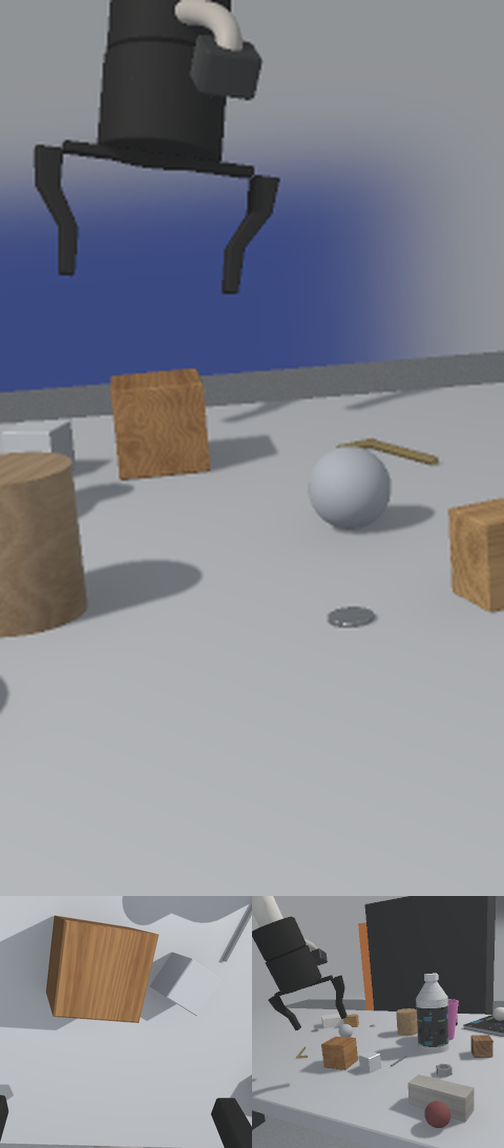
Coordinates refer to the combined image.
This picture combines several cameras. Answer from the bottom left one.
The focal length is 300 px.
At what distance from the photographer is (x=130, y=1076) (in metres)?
0.262

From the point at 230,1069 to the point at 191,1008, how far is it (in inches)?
4.17

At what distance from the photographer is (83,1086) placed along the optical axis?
0.251 m

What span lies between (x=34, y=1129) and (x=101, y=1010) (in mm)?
142

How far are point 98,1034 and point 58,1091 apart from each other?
0.059 m

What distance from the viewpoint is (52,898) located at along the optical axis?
0.624 ft

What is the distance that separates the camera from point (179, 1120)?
0.299 meters

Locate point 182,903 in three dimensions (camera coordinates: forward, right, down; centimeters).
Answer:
(22.0, 4.0, -8.4)

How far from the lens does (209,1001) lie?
0.259 metres

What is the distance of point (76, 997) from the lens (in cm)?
16.5

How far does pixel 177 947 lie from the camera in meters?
0.232

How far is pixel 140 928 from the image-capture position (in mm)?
217

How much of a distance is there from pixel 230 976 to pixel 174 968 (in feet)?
0.207

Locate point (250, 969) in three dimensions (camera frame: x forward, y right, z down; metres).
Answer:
(0.260, 0.101, -0.043)
